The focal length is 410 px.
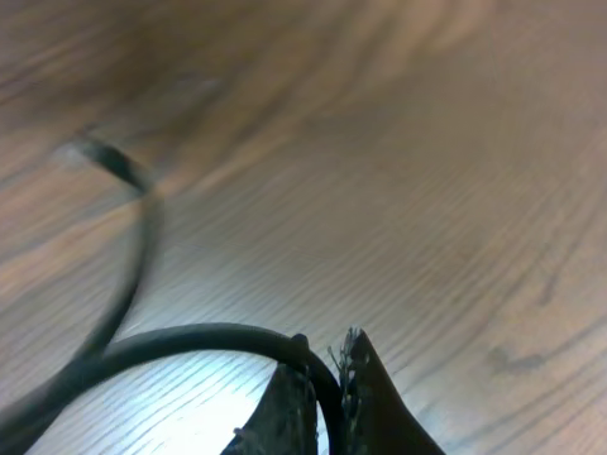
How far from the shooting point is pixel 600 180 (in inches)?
10.75

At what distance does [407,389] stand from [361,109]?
167 mm

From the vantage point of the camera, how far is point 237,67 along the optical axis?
210 millimetres

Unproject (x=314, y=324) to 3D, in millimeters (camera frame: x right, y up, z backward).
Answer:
(6, -53, -227)

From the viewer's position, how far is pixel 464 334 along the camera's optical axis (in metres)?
0.252

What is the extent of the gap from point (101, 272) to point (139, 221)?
0.097ft

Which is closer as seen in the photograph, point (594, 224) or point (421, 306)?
point (421, 306)

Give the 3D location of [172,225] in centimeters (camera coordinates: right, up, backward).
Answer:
(-6.5, 0.1, -20.6)

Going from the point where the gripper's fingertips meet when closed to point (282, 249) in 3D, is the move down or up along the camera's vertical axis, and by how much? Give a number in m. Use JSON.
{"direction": "up", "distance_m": 0.023}

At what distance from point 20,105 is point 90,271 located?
3.17 inches

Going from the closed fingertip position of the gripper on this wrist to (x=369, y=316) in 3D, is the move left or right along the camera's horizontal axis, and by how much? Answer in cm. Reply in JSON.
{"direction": "right", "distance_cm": 3.4}

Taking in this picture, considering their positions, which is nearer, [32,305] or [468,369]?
[32,305]

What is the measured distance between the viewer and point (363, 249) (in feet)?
0.761

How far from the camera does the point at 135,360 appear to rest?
0.205 meters

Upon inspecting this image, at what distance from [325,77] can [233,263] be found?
4.38 inches

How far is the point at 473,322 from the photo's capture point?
0.830ft

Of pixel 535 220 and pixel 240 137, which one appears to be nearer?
pixel 240 137

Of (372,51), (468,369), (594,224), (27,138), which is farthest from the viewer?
(594,224)

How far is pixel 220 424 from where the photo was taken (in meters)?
0.217

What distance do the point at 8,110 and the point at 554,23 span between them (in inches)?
12.38

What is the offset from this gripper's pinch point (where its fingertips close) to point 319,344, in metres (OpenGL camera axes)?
(0.005, -0.031, -0.134)

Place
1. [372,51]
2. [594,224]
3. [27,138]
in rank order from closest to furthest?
[27,138] < [372,51] < [594,224]

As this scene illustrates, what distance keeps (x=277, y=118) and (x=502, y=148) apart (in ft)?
0.472

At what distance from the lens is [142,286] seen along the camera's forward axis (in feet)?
0.671

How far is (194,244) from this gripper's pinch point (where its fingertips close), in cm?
13.2

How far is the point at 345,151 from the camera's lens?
227mm

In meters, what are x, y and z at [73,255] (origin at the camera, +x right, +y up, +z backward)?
(-0.107, -0.013, -0.197)
